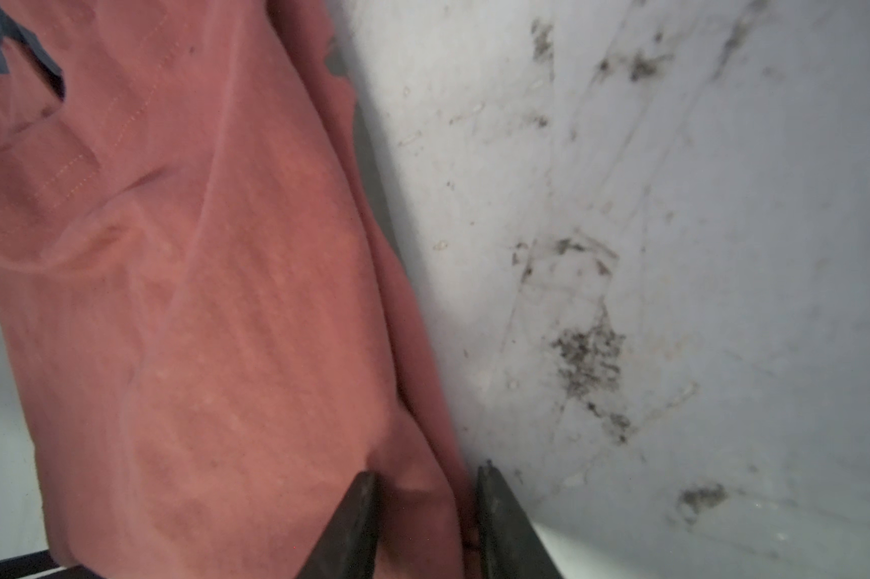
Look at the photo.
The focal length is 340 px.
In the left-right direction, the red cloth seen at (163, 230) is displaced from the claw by 8.9 centimeters left.
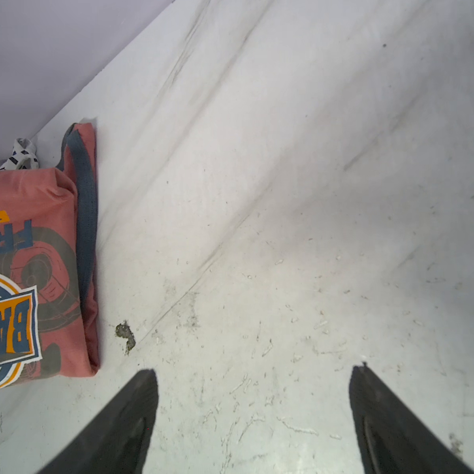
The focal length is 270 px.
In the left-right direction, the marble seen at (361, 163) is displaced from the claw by 5.7 centimeters right.
